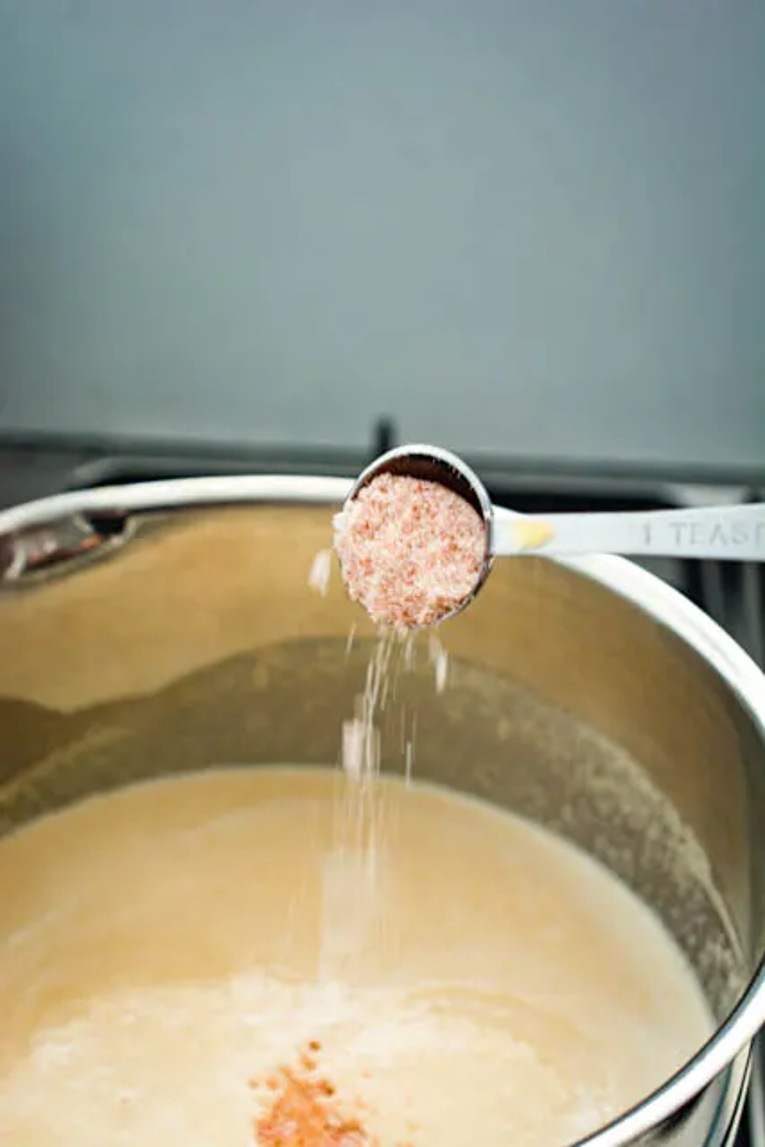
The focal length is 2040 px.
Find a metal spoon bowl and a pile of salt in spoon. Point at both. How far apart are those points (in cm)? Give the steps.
Metal spoon bowl: pixel (446, 478), depth: about 35.0 cm
Pile of salt in spoon: pixel (410, 551), depth: about 35.5 cm
Gap in the image plane: about 1.4 cm
Depth gap = 35.5 - 35.0 = 0.5 cm
Total distance = sqrt(gap in the image plane^2 + depth gap^2) = sqrt(1.4^2 + 0.5^2) = 1.5 cm
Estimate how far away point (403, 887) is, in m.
0.448
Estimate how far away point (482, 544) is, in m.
0.342
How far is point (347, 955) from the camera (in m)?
0.427
